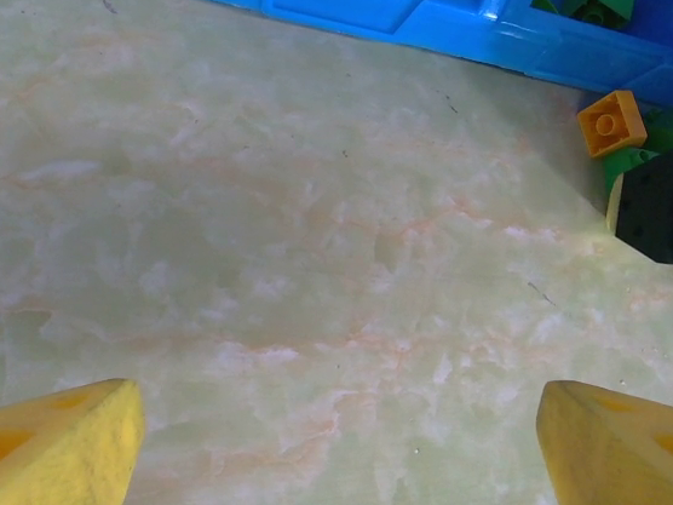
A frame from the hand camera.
To spot the blue tray at x=472, y=13 near the beginning of an edge-to-edge sweep of the photo, should the sweep begin at the left or right edge?
right

Which way should the gripper drift, left or right, to steer clear of the orange block at x=613, y=124?
left

